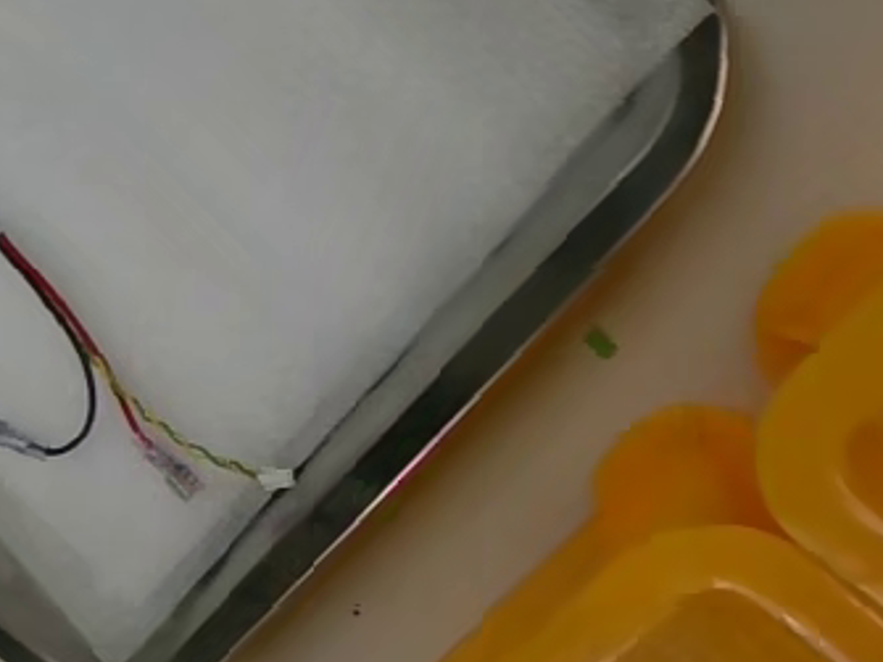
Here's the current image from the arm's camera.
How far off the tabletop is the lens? 24 centimeters
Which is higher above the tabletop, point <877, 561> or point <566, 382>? point <877, 561>
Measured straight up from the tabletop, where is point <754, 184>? 0 centimeters
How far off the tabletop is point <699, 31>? 4 centimeters
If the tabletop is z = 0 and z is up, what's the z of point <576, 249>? 3 centimeters
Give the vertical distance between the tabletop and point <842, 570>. 7 centimeters
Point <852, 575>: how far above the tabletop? 7 centimeters
